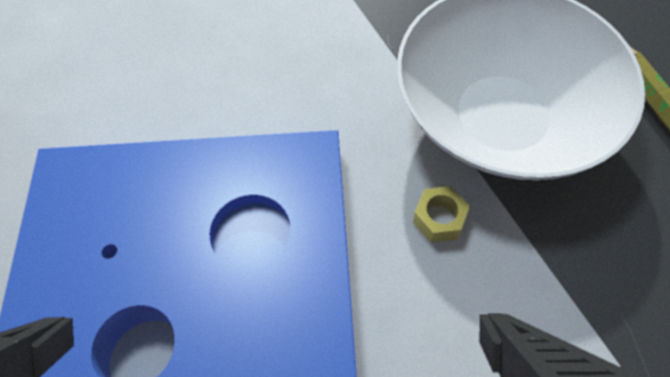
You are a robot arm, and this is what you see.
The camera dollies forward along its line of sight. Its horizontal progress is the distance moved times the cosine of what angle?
~62°.
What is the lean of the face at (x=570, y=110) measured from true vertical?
~53°.
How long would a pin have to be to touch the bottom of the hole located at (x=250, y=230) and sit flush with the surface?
~6 mm.
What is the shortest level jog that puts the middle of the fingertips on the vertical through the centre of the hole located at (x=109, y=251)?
~65 mm.
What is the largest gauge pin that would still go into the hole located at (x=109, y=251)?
~5 mm.
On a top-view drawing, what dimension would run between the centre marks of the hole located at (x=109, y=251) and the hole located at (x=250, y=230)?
~43 mm.
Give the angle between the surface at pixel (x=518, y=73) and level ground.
~33°.
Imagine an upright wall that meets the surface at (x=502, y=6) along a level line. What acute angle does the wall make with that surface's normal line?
~55°.
